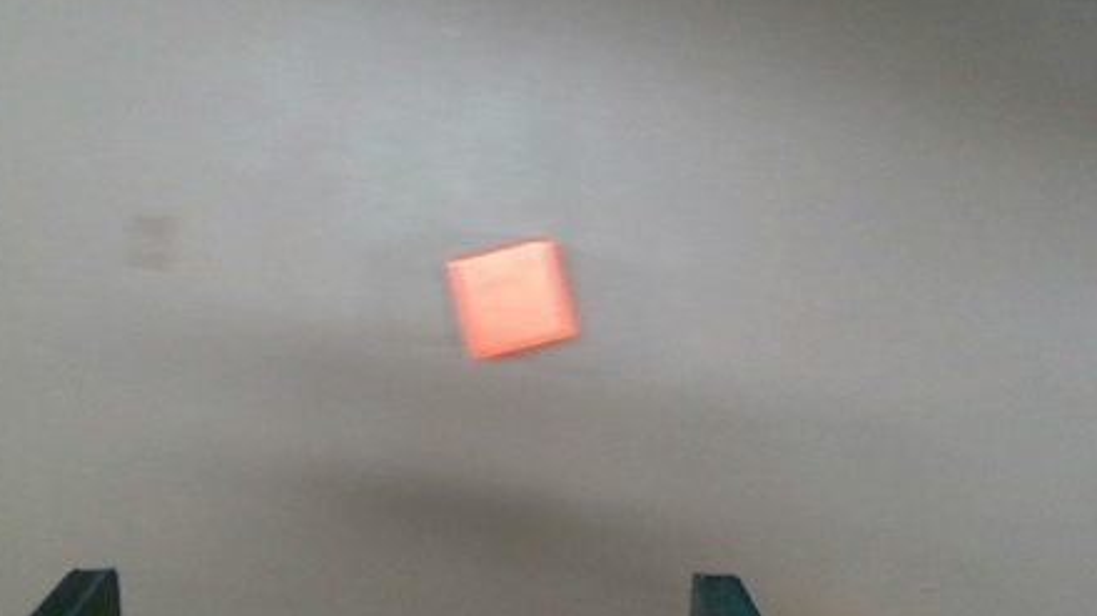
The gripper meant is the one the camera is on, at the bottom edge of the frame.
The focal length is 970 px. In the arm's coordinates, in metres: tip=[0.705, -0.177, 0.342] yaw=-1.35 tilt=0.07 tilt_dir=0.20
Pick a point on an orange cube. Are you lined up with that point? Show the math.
Orange cube: pixel (507, 293)
Spot straight below the gripper: (450, 333)
Offset right in the picture ≈ 0.029 m
Offset up in the picture ≈ 0.025 m
Picture right, in the arm's axes = (cos(yaw), sin(yaw)) = (cos(-1.35), sin(-1.35)) = (0.219, -0.976)
Picture up, in the arm's axes = (-sin(yaw), cos(yaw)) = (0.976, 0.219)
Move = offset right × picture right + offset up × picture up = 0.029 × (0.219, -0.976) + 0.025 × (0.976, 0.219) = (0.031, -0.023) m
New position = tip + move = (0.705, -0.177) + (0.031, -0.023) = (0.736, -0.200) m
Length of the move = √(0.031² + (-0.023)²) = 0.039 m
Lined up (within 0.02 m)? 0.039 ≥ 0.02, so no
